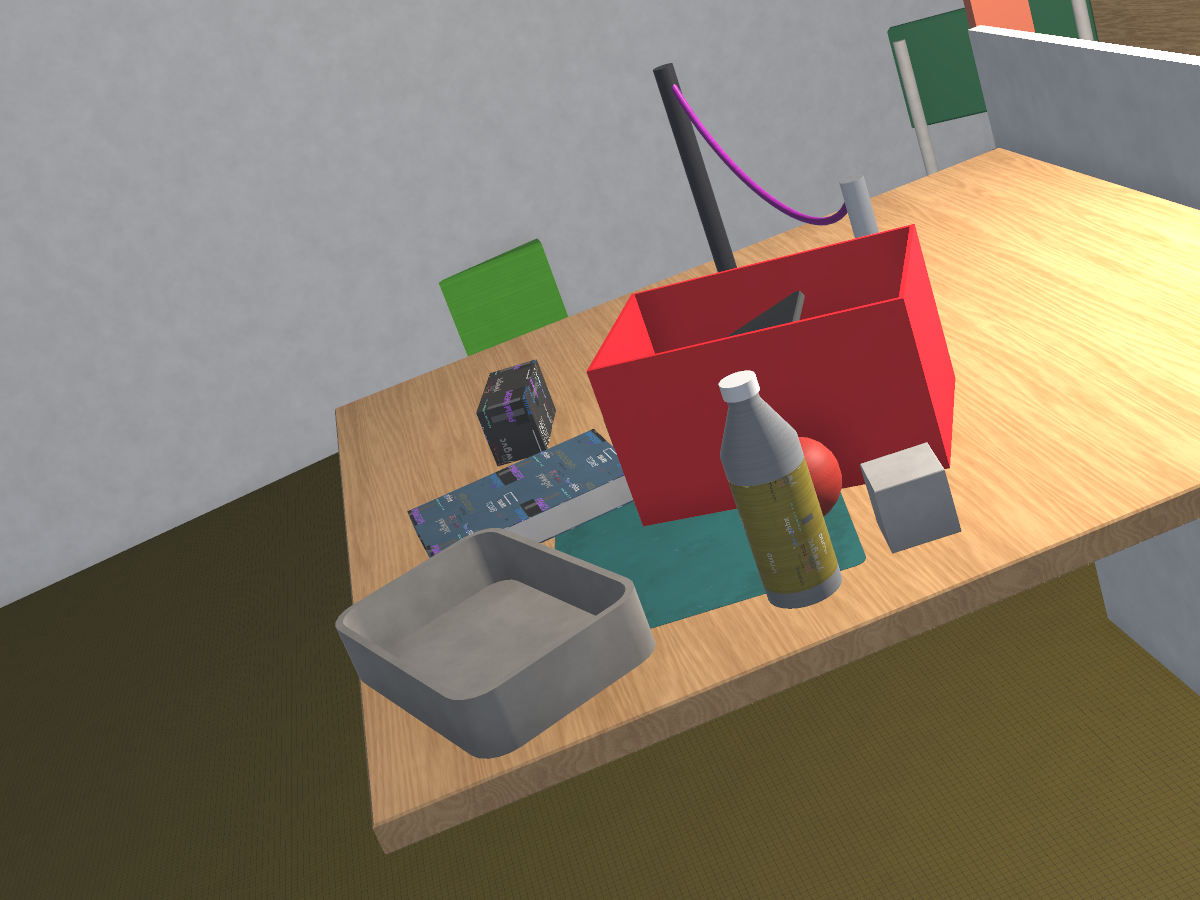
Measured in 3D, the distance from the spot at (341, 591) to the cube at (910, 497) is 9 feet.
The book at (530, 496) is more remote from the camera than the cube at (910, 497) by 1 foot.
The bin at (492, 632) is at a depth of 4 feet.
